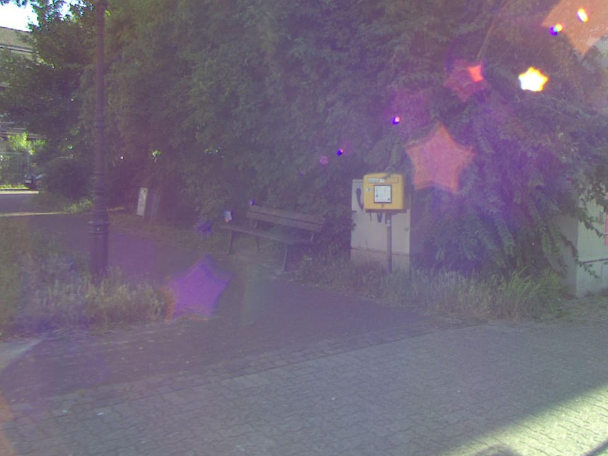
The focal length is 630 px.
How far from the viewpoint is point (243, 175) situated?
12.7 metres

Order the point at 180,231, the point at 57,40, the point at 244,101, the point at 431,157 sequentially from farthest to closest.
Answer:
the point at 57,40
the point at 180,231
the point at 244,101
the point at 431,157

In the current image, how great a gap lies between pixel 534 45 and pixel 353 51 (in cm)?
222

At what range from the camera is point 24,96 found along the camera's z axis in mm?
17550

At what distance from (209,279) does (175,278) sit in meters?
0.46

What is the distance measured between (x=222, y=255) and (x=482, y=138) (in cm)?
501

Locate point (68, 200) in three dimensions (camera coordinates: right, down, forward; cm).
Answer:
(-667, -73, 1738)

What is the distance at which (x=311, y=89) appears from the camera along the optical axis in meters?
8.70

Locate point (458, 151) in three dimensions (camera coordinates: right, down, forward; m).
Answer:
(1.72, -0.82, 7.04)

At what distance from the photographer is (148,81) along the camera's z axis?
11760mm

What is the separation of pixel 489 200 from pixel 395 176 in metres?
1.16

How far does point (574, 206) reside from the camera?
748 cm

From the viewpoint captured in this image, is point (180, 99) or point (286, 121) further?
point (180, 99)

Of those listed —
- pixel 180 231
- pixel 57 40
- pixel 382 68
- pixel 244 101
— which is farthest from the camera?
pixel 57 40

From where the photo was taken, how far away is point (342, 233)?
9414 millimetres

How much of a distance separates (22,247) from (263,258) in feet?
12.1

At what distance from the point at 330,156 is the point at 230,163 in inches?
120

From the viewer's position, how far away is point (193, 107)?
10373mm

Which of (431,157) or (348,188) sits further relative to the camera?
(348,188)

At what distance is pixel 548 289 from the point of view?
7299 mm

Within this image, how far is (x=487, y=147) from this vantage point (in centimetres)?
681

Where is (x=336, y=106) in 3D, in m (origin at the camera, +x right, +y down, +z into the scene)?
(0.40, -1.47, 7.82)

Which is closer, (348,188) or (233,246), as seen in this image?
(348,188)
